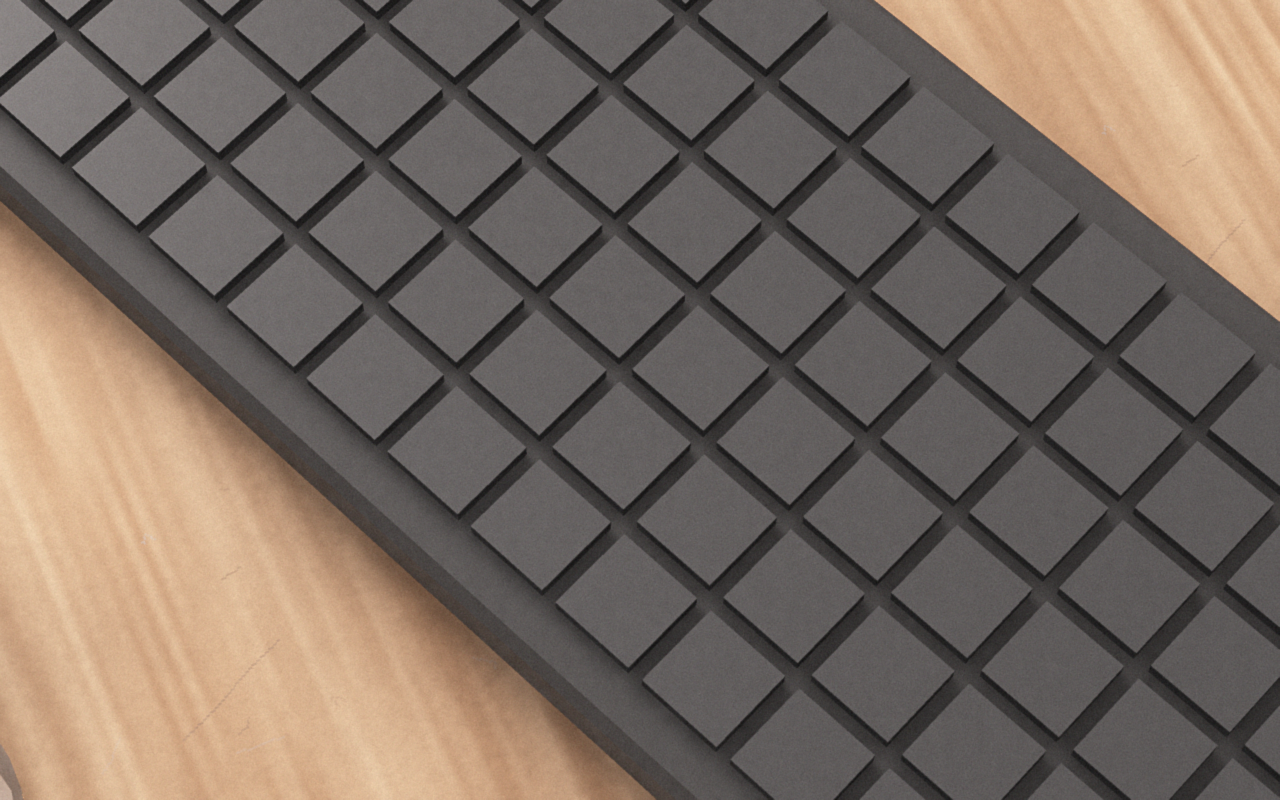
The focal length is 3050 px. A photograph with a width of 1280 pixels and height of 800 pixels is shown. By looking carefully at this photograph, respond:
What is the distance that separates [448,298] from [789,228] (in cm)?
5.9

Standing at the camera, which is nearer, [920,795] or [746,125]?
[920,795]

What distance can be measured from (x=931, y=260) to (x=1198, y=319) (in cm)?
4.5

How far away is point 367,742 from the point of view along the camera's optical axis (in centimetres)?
49.6

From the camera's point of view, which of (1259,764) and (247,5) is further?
(247,5)

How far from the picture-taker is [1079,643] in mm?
484

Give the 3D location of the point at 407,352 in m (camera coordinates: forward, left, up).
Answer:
(0.504, 0.038, 0.008)

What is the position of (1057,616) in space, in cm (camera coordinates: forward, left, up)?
(48.6, -6.7, -3.5)

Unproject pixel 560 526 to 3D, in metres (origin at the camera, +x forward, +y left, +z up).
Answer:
(0.492, 0.013, -0.020)

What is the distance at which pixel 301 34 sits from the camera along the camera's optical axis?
52.8cm

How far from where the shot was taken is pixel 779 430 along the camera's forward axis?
49.9 centimetres

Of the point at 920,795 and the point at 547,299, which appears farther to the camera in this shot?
the point at 547,299

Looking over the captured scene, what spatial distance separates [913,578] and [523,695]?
6.7 cm

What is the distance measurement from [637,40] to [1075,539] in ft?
0.381

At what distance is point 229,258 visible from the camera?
511 millimetres

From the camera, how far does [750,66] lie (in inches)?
20.83

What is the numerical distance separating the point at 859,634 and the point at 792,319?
0.056 m

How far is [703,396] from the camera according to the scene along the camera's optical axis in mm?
501

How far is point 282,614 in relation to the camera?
0.504 m

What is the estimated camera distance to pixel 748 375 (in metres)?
0.503
